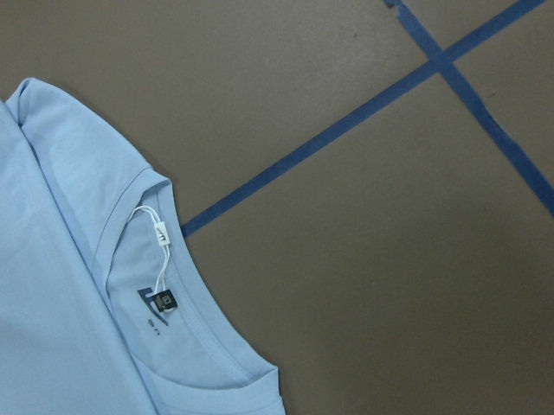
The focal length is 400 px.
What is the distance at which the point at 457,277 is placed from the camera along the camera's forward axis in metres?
0.243

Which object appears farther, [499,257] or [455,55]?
[455,55]

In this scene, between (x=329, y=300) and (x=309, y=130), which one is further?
(x=309, y=130)

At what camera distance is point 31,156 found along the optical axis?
14.13 inches

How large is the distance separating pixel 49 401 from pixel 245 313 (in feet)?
0.596

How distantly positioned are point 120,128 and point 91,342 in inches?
6.85

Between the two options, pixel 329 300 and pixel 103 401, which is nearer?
pixel 329 300

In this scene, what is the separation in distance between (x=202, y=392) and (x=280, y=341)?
0.222 feet

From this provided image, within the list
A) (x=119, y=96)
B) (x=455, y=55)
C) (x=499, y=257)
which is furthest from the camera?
(x=119, y=96)

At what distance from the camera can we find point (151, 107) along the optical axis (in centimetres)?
32.8

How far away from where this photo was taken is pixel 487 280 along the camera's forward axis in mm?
238

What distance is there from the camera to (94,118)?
1.121 feet

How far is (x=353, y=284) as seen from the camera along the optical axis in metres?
0.261

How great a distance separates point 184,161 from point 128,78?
0.314 ft

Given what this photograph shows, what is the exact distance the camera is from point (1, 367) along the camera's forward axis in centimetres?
33.5

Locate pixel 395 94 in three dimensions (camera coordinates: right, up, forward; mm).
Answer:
(79, 75, 270)

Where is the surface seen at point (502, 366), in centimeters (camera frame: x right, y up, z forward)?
(12.9, -9.2, 23.0)

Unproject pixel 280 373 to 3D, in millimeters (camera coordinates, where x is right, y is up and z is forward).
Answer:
(1, -111, 267)

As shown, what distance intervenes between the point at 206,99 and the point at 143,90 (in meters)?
0.061

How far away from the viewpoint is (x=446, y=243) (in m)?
0.248

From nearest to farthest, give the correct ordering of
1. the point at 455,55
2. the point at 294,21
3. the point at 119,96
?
1. the point at 455,55
2. the point at 294,21
3. the point at 119,96

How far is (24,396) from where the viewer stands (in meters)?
0.325

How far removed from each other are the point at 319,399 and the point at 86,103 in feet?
0.993
